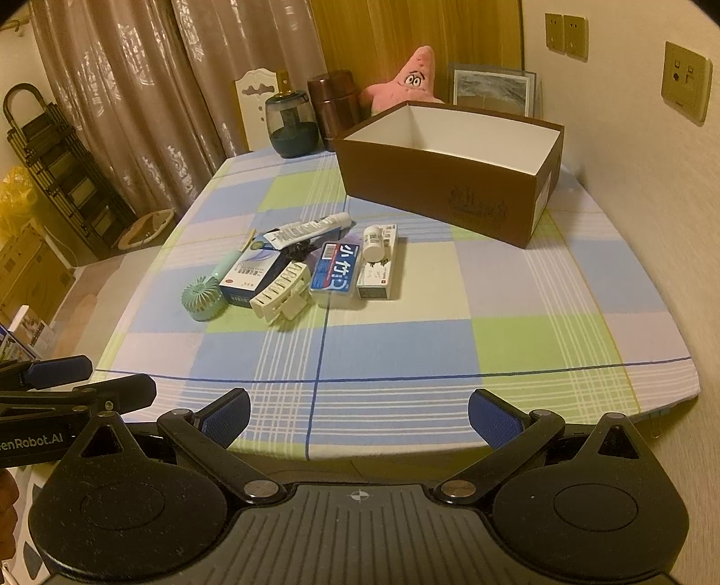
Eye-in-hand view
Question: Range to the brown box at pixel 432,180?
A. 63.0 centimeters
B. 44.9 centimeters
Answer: B. 44.9 centimeters

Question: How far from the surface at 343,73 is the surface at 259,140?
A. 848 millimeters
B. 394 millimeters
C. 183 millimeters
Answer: A. 848 millimeters

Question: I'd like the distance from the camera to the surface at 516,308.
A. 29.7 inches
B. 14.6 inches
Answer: B. 14.6 inches

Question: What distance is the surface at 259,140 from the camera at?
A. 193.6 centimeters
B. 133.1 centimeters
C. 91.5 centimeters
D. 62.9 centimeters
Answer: B. 133.1 centimeters

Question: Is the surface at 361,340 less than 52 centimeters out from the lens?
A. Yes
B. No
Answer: A. Yes

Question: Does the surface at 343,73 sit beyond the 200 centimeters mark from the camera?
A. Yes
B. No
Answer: B. No

